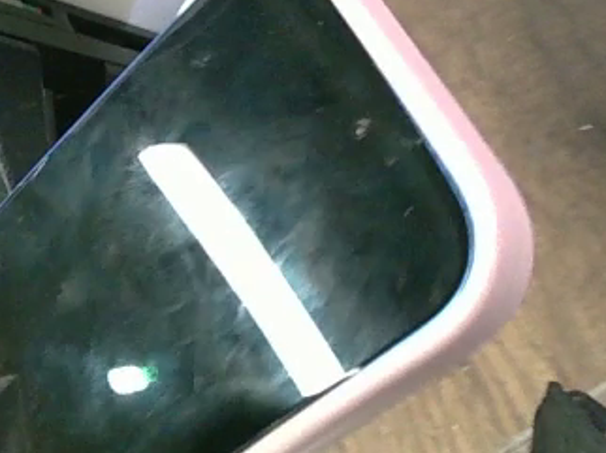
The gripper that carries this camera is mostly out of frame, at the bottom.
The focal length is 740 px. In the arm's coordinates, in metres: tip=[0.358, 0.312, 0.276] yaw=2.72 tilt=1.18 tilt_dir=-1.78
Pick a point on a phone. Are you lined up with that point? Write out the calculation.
Phone: pixel (275, 232)
Where the gripper would land if it went straight down: (294, 435)
Gap right in the picture ≈ 0.002 m
Gap up in the picture ≈ 0.026 m
Picture right, in the arm's axes = (cos(yaw), sin(yaw)) = (cos(2.72), sin(2.72)) = (-0.912, 0.409)
Picture up, in the arm's axes = (-sin(yaw), cos(yaw)) = (-0.409, -0.912)
Move = gap right × picture right + gap up × picture up = 0.002 × (-0.912, 0.409) + 0.026 × (-0.409, -0.912) = (-0.012, -0.023) m
Goal = tip + move = (0.358, 0.312) + (-0.012, -0.023) = (0.346, 0.289) m
Length of the move = √((-0.012)² + (-0.023)²) = 0.026 m
Lined up (within 0.02 m)? 0.026 ≥ 0.02, so no
